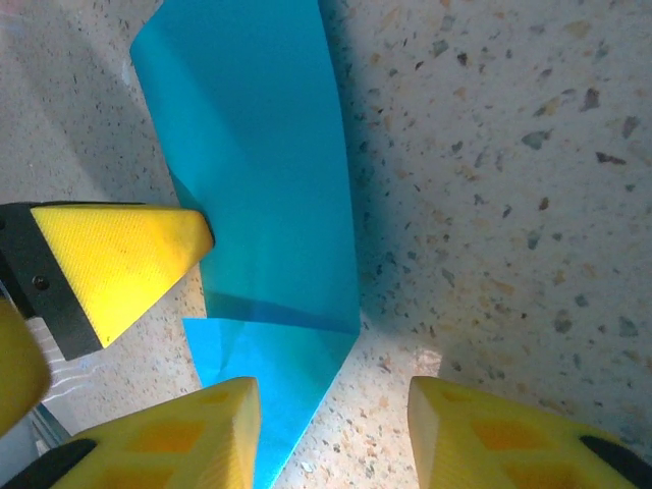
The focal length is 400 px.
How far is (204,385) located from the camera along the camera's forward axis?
0.165 metres

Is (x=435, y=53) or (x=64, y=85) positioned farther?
(x=64, y=85)

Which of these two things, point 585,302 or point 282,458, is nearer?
point 585,302

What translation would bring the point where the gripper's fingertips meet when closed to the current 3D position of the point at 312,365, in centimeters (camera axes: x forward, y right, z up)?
(2.7, -0.6, 0.0)

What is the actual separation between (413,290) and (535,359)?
29 mm

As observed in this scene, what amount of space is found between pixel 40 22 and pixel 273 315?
0.781 ft

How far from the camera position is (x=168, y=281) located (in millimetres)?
148

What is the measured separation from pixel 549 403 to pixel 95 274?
0.141 m

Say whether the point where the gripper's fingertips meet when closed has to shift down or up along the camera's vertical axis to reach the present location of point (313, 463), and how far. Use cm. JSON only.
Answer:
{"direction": "down", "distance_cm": 3.9}

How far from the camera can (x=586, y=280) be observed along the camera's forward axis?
7.0 cm

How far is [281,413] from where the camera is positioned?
0.433 feet

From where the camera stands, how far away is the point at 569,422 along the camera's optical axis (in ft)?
0.223

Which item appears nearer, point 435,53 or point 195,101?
point 435,53

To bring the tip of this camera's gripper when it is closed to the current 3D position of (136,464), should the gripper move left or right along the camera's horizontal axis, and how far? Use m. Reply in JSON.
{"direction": "left", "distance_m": 0.030}

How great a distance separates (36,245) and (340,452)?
0.119m

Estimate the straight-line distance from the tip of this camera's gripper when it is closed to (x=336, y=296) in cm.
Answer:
2.7

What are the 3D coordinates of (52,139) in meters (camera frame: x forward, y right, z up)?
(0.259, -0.181, 0.072)

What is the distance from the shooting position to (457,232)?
85 mm

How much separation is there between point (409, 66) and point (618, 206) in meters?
0.048

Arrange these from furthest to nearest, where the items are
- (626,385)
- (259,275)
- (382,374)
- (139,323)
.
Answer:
(139,323)
(259,275)
(382,374)
(626,385)

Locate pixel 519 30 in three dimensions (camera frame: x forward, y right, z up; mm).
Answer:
(70, 34, 39)

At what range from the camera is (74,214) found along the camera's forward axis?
134 millimetres

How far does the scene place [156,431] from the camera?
70 millimetres

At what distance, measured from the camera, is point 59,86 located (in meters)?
0.231

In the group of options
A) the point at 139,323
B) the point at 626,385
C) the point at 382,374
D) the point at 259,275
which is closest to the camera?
the point at 626,385

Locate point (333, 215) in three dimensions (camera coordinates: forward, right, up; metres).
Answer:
(0.105, 0.002, 0.009)

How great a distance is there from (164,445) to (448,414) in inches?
2.00
